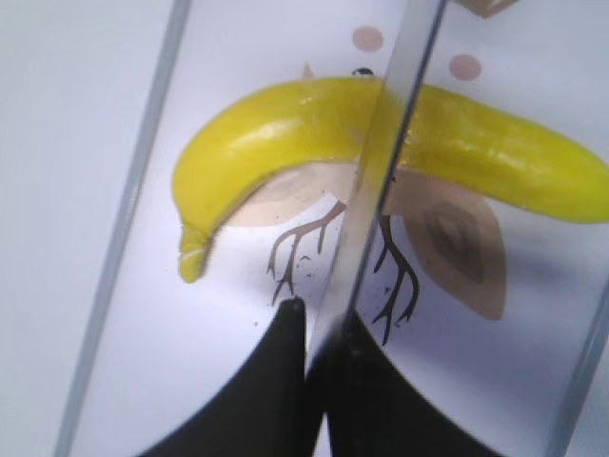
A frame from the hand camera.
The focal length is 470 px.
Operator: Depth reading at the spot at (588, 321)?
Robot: It's 20.2 cm away.
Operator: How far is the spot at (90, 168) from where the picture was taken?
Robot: It's roughly 22.6 cm from the lens.
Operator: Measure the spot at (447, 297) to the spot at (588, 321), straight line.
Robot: 5.9 cm
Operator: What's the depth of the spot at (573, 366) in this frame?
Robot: Estimated at 20.5 cm.
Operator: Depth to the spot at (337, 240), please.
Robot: The spot at (337, 240) sits about 21.0 cm away.
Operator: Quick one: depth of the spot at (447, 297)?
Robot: Its depth is about 20.8 cm.
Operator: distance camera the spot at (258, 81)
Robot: Estimated at 20.9 cm.
